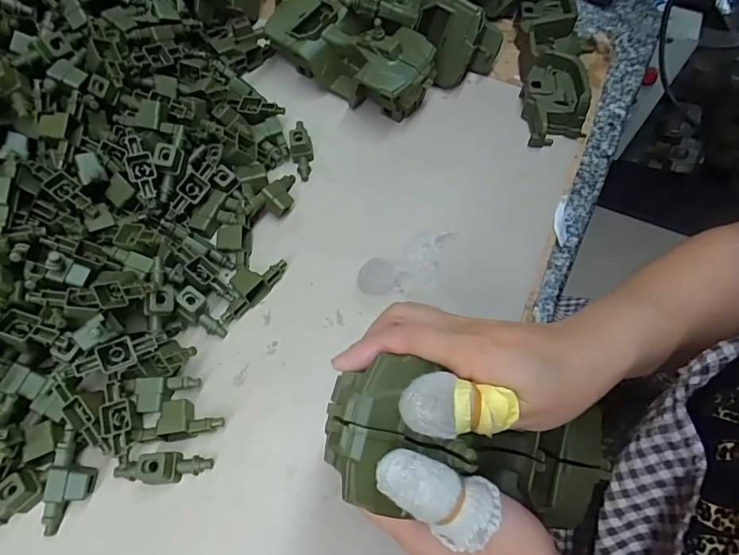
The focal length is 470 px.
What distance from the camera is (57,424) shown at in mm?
342

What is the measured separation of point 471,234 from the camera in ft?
1.360

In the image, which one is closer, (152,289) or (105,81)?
(152,289)

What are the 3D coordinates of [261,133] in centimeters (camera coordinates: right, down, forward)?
(-10.4, -13.8, 44.9)

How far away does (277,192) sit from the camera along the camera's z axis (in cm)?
41.6

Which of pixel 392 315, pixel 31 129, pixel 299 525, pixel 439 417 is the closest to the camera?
pixel 439 417

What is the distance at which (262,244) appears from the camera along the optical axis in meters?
0.414

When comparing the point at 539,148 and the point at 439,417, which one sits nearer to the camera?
the point at 439,417

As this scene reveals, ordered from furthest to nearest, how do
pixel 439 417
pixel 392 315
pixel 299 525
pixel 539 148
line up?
pixel 539 148
pixel 299 525
pixel 392 315
pixel 439 417

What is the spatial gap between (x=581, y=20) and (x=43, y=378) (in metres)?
0.642

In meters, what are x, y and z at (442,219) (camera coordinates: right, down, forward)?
(0.065, -0.052, 0.419)

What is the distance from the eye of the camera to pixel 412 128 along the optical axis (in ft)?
1.538

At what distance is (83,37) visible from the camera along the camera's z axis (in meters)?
0.416

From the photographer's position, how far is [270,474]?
335 millimetres

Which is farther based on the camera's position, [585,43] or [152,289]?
[585,43]

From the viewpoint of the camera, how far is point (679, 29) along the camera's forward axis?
0.814 meters

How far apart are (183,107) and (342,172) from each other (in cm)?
15.3

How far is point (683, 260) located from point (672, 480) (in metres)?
0.156

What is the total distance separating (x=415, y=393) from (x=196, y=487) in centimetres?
20.7

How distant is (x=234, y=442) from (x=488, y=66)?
42.8cm

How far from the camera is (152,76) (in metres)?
0.436

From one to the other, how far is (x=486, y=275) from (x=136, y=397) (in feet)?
0.958

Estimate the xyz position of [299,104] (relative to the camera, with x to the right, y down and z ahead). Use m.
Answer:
(-0.072, -0.178, 0.482)
